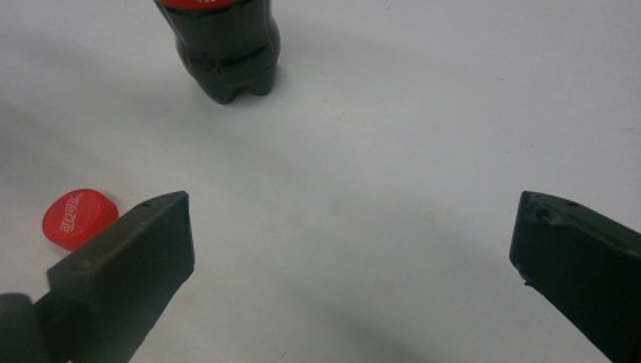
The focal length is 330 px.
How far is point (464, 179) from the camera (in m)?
0.17
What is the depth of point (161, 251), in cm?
7.3
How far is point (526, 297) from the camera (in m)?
0.14
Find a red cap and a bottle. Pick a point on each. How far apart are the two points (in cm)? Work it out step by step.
Red cap: pixel (83, 212), depth ≈ 15.6 cm
Bottle: pixel (227, 38), depth ≈ 16.6 cm
Offset across the image ≈ 11.0 cm
Depth offset = 16.6 − 15.6 = 1.0 cm
Straight-line distance = √(offset across the image² + depth offset²) = √(11.0² + 1.0²) = 11.0 cm
